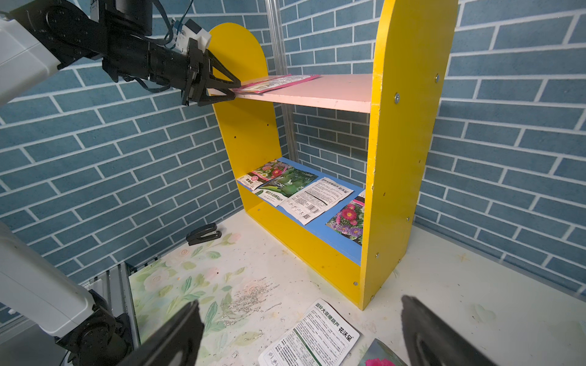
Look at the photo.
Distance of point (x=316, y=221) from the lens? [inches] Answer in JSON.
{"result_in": 19.0}
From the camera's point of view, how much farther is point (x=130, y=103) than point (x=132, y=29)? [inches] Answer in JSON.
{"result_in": 9.8}
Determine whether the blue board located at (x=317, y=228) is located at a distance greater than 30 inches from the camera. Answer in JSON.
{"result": false}
